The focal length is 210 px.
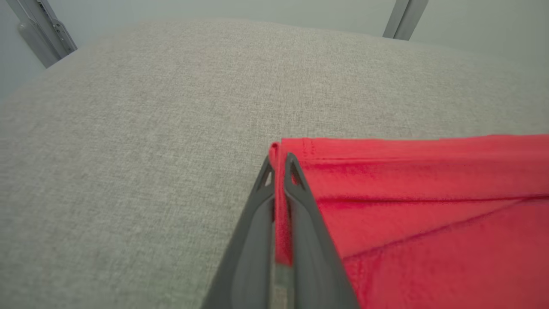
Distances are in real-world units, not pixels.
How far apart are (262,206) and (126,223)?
7.9 centimetres

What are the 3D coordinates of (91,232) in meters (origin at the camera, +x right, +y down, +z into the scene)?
(-0.092, 0.043, 0.099)

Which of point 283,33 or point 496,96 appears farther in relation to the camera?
point 283,33

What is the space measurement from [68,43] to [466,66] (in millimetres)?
988

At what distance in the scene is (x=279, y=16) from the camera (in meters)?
0.553

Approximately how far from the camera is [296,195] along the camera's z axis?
3.05 inches

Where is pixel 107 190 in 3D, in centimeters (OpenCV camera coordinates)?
(-9.5, 2.5, 11.3)

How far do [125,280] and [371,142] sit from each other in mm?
155

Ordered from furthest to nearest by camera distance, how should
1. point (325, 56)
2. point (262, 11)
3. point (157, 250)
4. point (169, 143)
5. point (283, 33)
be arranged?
1. point (262, 11)
2. point (283, 33)
3. point (325, 56)
4. point (169, 143)
5. point (157, 250)

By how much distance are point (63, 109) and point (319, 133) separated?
0.200 m

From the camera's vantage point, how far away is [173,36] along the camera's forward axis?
0.806ft

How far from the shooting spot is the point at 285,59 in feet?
0.702

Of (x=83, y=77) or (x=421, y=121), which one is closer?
(x=421, y=121)

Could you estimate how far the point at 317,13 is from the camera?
541mm

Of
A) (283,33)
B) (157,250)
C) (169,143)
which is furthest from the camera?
(283,33)

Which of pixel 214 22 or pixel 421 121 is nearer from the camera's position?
pixel 421 121

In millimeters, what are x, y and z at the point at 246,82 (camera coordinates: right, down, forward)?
(-25, -56, 182)

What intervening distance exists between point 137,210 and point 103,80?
0.478ft

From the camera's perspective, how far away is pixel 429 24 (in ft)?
1.729

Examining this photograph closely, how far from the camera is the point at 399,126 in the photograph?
0.156 metres

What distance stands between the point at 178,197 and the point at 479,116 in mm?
239

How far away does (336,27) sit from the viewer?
1.826ft

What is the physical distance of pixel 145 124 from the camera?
0.480ft
